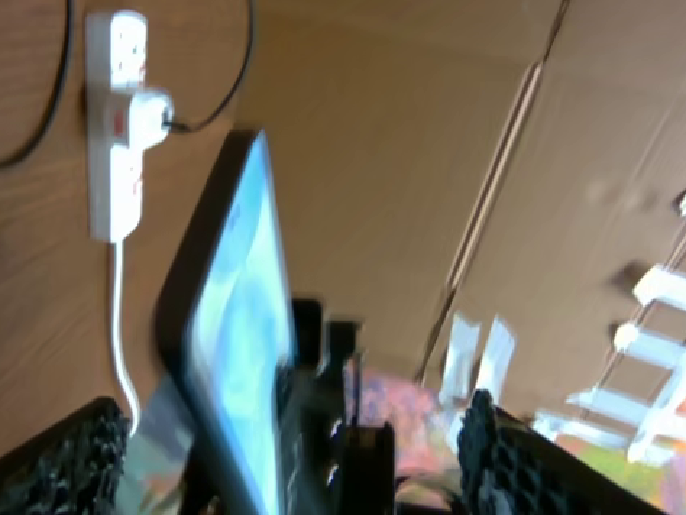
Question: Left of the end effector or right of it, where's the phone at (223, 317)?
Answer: left

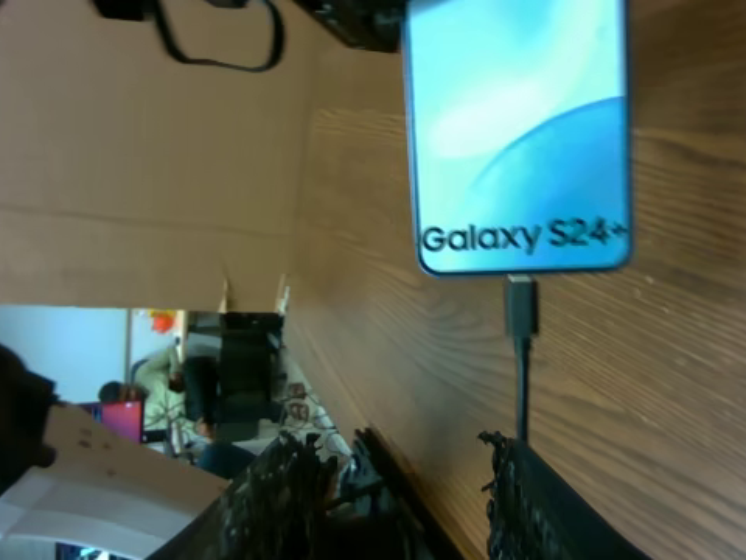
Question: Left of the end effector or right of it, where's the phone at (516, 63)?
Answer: right

